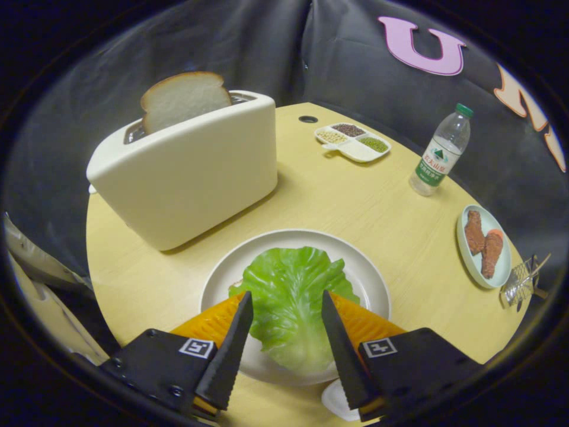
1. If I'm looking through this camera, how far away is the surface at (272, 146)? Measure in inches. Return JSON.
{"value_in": 8.9}
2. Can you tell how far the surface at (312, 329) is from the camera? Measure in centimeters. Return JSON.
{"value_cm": 12.3}
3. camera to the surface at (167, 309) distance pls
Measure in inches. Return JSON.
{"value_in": 7.4}
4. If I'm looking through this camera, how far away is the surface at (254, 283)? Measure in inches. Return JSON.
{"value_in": 6.1}
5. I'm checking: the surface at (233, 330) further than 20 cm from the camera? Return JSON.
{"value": false}
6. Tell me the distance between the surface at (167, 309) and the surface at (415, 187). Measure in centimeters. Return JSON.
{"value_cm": 47.6}
